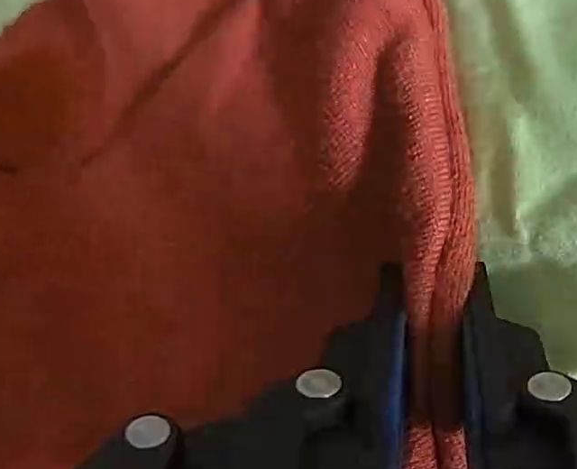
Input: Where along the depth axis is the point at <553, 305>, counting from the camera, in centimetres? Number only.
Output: 10.2
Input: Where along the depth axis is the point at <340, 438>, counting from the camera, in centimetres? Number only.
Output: 7.7
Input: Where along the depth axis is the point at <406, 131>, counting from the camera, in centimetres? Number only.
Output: 11.3
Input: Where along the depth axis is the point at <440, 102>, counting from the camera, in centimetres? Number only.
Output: 11.5
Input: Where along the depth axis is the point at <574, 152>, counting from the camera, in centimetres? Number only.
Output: 10.1
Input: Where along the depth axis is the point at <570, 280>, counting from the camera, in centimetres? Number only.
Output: 10.0
